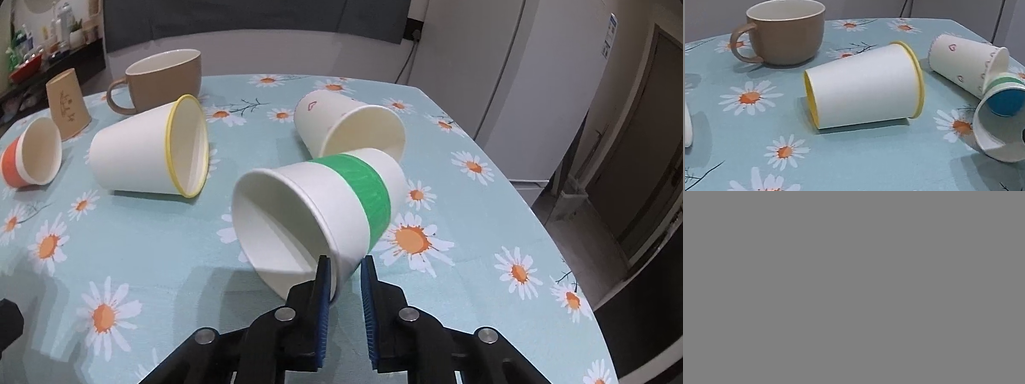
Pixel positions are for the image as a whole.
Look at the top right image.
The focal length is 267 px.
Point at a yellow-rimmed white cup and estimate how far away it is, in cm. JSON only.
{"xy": [865, 86], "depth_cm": 20.9}
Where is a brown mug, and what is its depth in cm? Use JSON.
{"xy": [783, 36], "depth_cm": 27.8}
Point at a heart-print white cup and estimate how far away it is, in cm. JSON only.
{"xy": [968, 62], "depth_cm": 26.5}
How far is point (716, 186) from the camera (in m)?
0.18
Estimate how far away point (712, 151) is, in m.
0.21
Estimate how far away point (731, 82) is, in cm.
28.8
